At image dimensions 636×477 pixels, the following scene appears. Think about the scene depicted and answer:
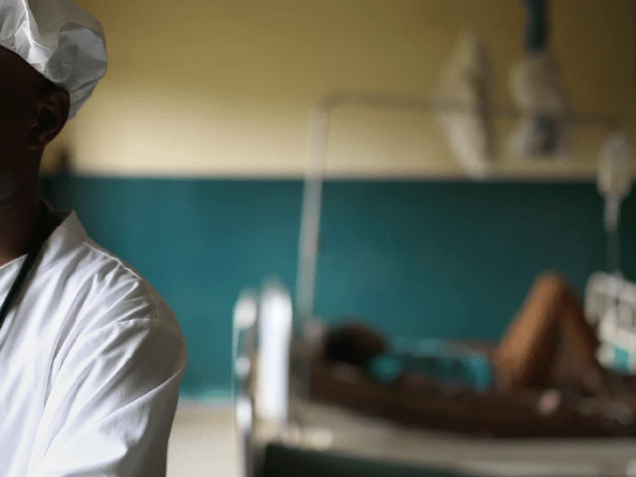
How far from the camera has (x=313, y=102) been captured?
4.84 meters

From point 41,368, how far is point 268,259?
13.2 ft

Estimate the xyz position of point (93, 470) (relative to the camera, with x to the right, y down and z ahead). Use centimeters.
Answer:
(-22, 23, 79)

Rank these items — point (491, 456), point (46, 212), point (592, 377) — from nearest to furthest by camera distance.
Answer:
point (46, 212) → point (491, 456) → point (592, 377)

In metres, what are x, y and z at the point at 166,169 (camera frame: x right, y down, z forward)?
(-0.89, -0.41, 4.66)

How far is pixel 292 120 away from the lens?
484 cm

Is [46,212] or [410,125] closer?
[46,212]

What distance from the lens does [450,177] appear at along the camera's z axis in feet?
16.7

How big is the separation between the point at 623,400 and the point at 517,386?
396mm

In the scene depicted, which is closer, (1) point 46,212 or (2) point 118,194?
(1) point 46,212

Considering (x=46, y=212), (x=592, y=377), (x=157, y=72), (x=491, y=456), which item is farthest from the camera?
(x=157, y=72)

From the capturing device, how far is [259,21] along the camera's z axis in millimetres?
4687

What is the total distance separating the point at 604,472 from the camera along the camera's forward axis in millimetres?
3764

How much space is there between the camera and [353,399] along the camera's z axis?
2941 millimetres

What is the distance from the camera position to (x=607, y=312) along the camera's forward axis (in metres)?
4.94

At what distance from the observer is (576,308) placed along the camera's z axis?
3.41 meters

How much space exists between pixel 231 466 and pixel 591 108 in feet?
10.4

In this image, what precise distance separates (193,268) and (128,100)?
105 centimetres

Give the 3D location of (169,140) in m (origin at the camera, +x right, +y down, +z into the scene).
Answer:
(-0.87, -0.57, 4.65)

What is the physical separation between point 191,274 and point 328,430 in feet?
6.76

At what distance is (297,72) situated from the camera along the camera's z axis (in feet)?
15.8

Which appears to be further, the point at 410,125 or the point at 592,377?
the point at 410,125

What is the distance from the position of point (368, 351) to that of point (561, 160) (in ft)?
7.42
